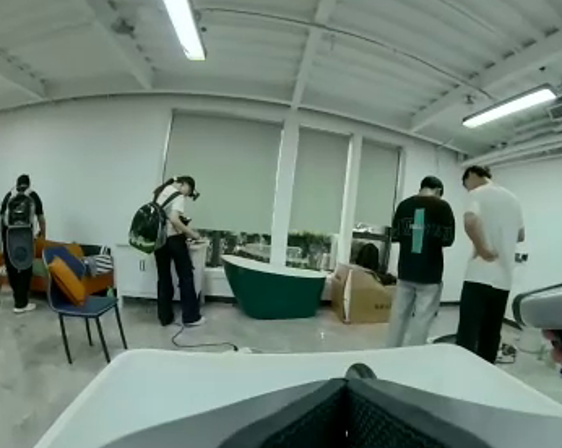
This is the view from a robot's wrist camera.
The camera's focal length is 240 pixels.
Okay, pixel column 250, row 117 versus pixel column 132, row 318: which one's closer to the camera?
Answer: Pixel column 132, row 318
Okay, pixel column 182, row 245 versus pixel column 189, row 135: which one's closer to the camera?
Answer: Pixel column 182, row 245
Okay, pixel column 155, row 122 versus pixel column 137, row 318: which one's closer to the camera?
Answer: Pixel column 137, row 318
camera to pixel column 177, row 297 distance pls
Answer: 2.58 meters
